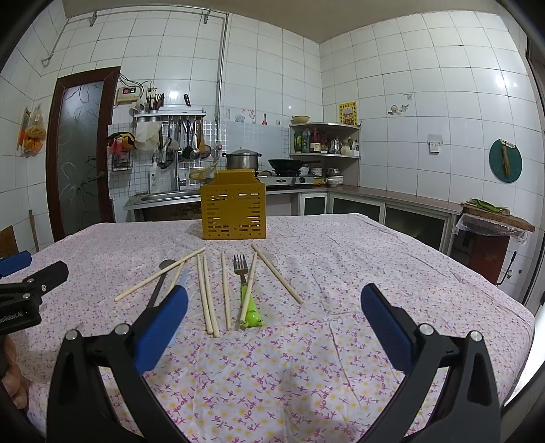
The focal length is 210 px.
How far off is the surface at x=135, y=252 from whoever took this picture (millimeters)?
387
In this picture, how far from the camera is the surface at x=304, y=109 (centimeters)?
213.0
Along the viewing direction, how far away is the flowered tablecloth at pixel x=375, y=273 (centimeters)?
31.2
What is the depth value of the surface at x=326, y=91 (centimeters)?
215.7
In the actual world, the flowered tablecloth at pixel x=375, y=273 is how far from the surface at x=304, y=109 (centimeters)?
229.1
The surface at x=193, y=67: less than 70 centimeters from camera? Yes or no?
No
